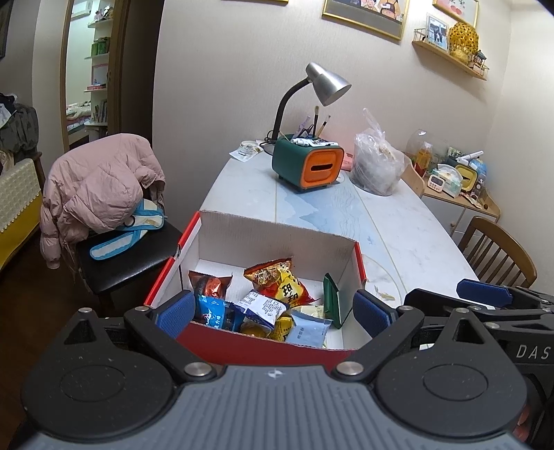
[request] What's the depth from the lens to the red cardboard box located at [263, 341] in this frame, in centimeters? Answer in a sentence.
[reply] The distance from the camera to the red cardboard box located at [263, 341] is 25.6cm.
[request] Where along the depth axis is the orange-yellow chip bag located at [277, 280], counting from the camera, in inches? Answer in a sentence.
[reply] The orange-yellow chip bag located at [277, 280] appears at a camera distance of 15.7in.
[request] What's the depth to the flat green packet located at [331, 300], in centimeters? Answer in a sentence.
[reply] The camera is separated from the flat green packet located at [331, 300] by 41.5cm.
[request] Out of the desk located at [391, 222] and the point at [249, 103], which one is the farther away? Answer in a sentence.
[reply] Depth comparison of the desk located at [391, 222] and the point at [249, 103]: the farther is the point at [249, 103].
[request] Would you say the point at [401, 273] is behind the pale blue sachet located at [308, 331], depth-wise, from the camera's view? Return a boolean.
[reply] True
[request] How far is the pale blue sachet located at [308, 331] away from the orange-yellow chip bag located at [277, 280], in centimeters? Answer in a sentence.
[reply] Measured in 3D, the distance from the pale blue sachet located at [308, 331] to the orange-yellow chip bag located at [277, 280] is 9.8cm.
